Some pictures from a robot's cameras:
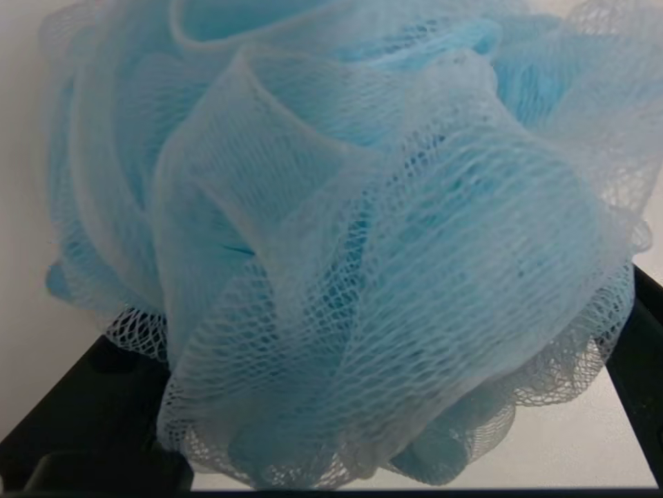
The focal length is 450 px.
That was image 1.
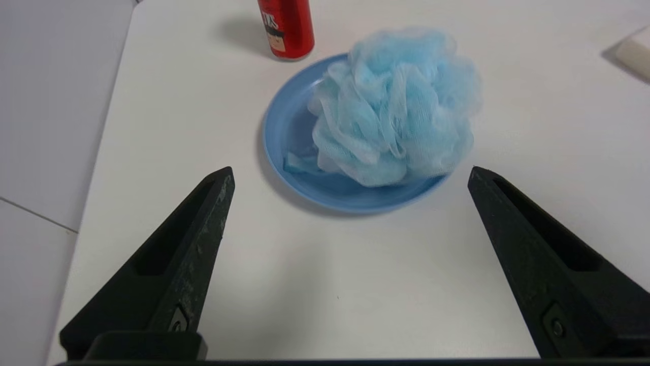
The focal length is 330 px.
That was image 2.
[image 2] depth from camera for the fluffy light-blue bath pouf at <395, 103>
0.226 meters
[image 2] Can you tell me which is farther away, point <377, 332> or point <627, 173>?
Point <627, 173>
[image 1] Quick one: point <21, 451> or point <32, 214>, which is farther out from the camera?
Point <32, 214>
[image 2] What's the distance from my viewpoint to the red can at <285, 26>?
0.373 meters
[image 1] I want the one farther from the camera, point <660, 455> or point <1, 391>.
Point <1, 391>
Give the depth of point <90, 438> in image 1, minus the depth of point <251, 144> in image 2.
-0.293 meters
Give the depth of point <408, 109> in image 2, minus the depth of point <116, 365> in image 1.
0.146 meters
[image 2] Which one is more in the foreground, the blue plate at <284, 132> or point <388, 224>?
Point <388, 224>
